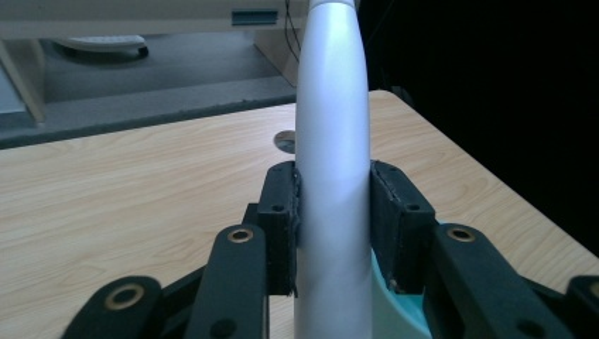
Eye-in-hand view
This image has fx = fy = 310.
Quick one: depth of the handle at pixel (x=332, y=175)?
0.094 m
Is the surface at (x=147, y=209) set back farther from the camera than the surface at (x=390, y=119)?
no
Measure the surface at (x=147, y=209) to the handle at pixel (x=332, y=175), straight line.
0.270 m
How far is the surface at (x=178, y=239) from where the picture was taken?
0.289 m
